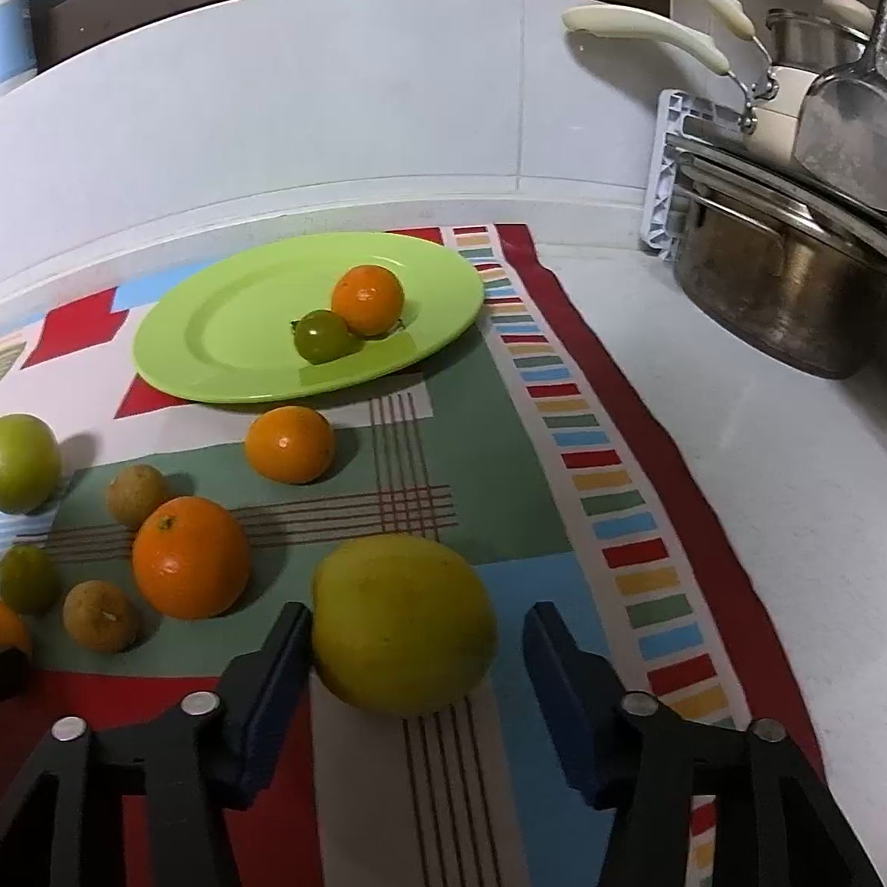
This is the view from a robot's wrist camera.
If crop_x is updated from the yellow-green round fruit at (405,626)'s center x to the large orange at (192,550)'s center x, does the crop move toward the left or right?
left
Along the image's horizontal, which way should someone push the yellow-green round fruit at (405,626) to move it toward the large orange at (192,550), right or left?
left
